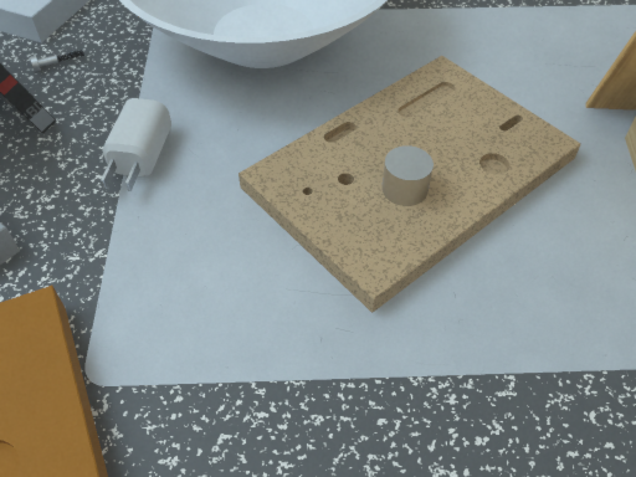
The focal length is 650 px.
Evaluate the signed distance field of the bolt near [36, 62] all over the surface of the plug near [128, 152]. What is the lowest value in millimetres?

74 mm

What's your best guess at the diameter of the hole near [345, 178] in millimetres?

8 mm

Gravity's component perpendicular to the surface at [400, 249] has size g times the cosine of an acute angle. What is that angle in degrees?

0°

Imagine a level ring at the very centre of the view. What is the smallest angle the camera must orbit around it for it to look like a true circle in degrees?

38°

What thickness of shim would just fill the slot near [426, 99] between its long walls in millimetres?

10 mm

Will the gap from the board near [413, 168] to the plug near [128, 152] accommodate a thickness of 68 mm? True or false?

False

